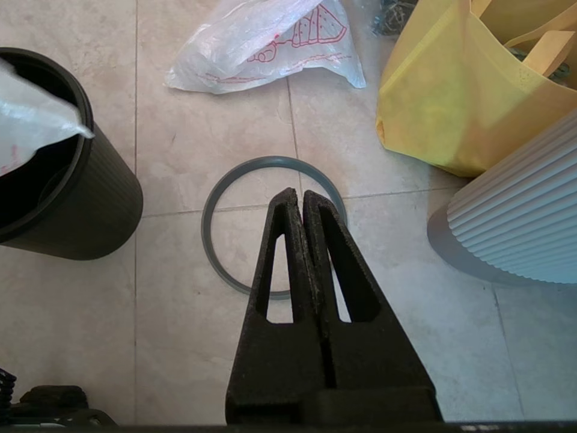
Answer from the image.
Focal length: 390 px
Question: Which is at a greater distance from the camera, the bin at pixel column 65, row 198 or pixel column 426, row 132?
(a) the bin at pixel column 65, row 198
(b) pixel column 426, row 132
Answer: (b)

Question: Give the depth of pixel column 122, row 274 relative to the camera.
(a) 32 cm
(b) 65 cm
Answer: (b)

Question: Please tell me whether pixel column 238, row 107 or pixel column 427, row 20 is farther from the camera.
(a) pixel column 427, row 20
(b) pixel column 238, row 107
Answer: (b)

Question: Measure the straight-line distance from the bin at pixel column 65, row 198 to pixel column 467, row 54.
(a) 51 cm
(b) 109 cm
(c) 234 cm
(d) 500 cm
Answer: (a)

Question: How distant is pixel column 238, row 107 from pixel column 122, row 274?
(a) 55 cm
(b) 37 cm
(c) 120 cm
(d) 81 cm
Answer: (b)

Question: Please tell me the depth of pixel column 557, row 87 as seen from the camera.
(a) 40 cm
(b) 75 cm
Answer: (a)

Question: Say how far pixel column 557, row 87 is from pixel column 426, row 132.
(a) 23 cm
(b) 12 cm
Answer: (a)

